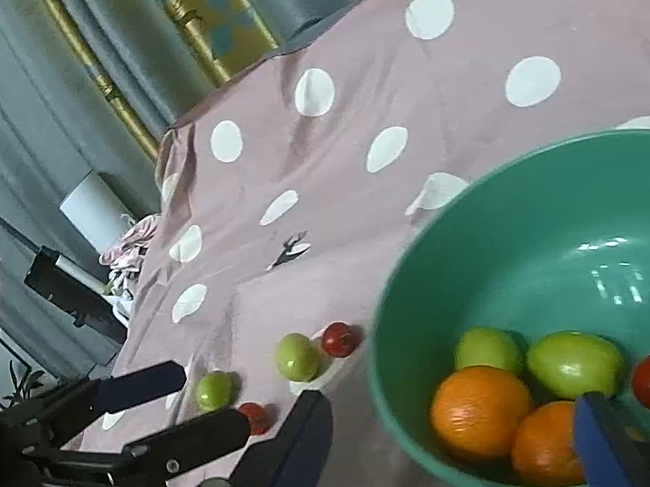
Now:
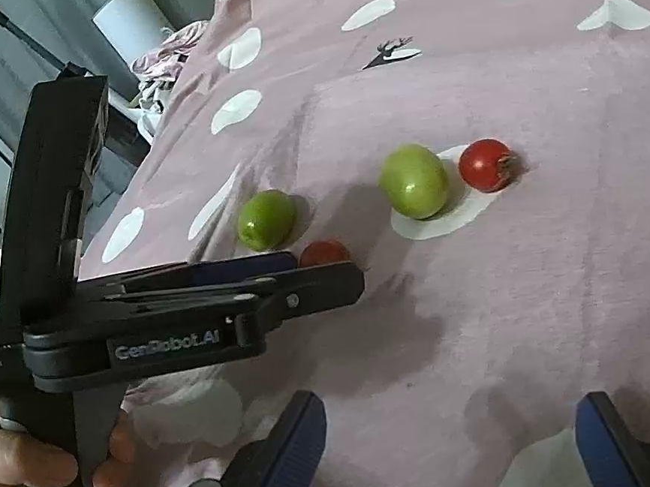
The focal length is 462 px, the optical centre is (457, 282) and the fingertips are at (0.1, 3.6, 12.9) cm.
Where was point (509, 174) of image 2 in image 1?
[350, 344]
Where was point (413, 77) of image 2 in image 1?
[296, 276]
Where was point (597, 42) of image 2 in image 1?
[404, 229]
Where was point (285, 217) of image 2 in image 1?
[226, 389]
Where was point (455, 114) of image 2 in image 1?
[321, 303]
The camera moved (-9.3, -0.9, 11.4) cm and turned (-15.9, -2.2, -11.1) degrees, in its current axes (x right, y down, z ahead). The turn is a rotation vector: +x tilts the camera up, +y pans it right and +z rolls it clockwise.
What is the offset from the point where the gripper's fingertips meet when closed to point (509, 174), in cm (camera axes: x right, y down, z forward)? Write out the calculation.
Match in image 1: (350, 344)
Lens distortion: small
Corrected for the turn = (350, 344) rotated by (15.9, 2.2, 11.1) degrees = (370, 196)
Shift in x = 370 - 509 = -139 px
Pixels from centre = 370 - 457 = -87 px
Depth = (focal length * move right - pixels from centre * move ahead) / shift = (462 * (-9.3) - (-87) * 11.4) / (-139) = (-4296.6 - (-991.8)) / (-139) = -3304.8 / (-139) = 23.8 cm
Right of the camera = (x - centre x) * depth / focal length = (509 - 457) * 23.8 / 462 = 2.7 cm
Down from the camera = (y - centre y) * depth / focal length = (174 - 282) * 23.8 / 462 = -5.6 cm
From the fingertips = (right, down, depth) - fingertips = (2.7, -5.6, 23.8) - (0.1, 3.6, 12.9) = (2.6, -9.2, 10.9) cm
Between the fingers? no
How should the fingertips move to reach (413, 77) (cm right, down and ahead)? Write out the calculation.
Match in image 1: (296, 276)
Lens distortion: too large to triangulate
Estimated depth ~ 29.3 cm
Right of the camera ~ -3.0 cm
Down from the camera ~ -14.1 cm
From the fingertips = (right, down, depth) - fingertips = (-3.0, -14.1, 29.3) - (0.1, 3.6, 12.9) = (-3.1, -17.7, 16.4) cm
Between the fingers? no
